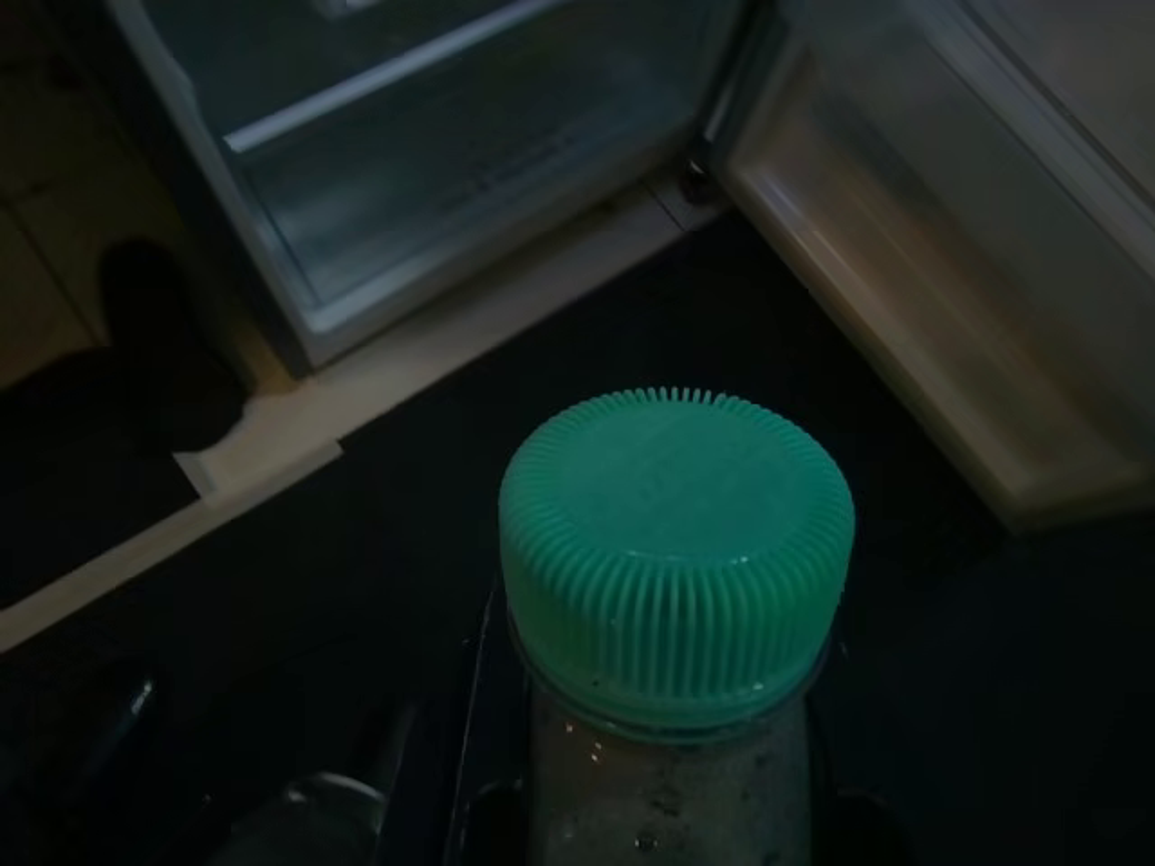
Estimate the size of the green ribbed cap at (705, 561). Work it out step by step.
True size ≈ 3.1 cm
Edge pixels: (502, 561), (847, 561)
Size in the image = 847 − 502 = 345 px
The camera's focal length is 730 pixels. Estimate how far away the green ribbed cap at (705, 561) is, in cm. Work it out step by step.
Depth = focal length × true size / size in the image = 730 × 3.1 / 345 = 6.6 cm
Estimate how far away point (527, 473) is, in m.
0.069
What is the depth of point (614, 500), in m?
0.065
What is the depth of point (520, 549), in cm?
6.4
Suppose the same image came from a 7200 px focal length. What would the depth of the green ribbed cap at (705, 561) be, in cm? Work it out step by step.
Depth = focal length × true size / size in the image = 7200 × 3.1 / 345 = 64.7 cm
